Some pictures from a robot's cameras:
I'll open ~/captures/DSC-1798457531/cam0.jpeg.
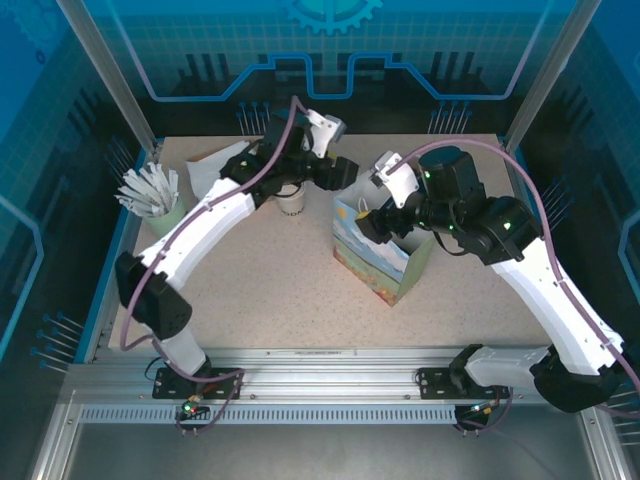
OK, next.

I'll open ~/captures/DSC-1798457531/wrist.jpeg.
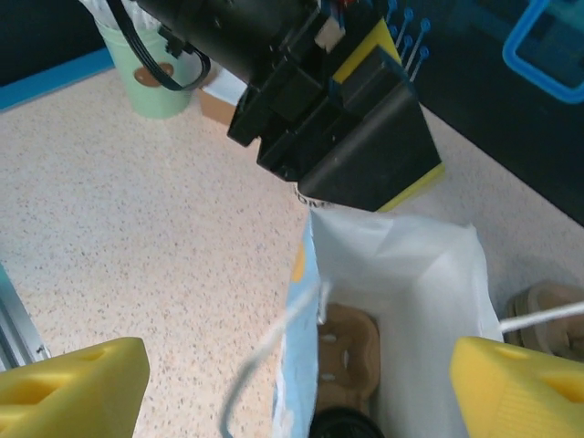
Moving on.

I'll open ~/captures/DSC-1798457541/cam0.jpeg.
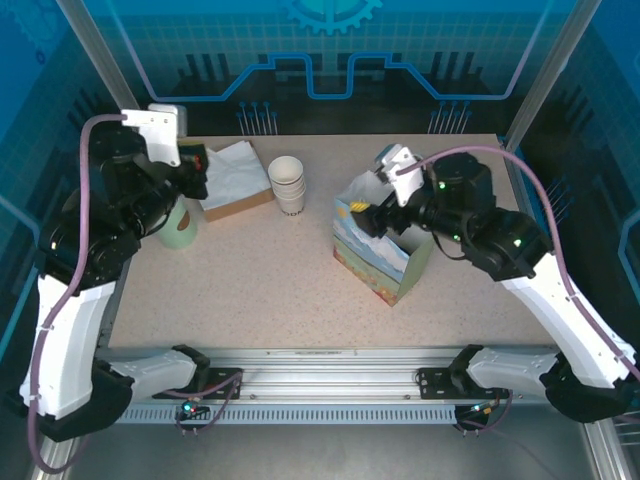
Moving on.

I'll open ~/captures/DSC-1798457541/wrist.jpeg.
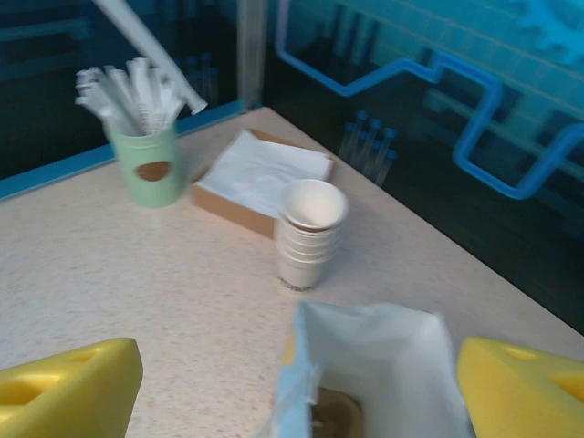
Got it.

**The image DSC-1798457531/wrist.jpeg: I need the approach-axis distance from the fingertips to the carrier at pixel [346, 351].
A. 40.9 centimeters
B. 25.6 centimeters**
B

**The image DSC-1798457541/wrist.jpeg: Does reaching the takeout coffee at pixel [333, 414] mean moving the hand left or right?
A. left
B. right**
B

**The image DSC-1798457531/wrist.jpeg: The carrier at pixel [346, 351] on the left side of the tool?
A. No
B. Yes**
A

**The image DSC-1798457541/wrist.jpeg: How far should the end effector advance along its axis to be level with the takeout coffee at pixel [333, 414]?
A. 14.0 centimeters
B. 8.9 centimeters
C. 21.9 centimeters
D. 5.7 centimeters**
C

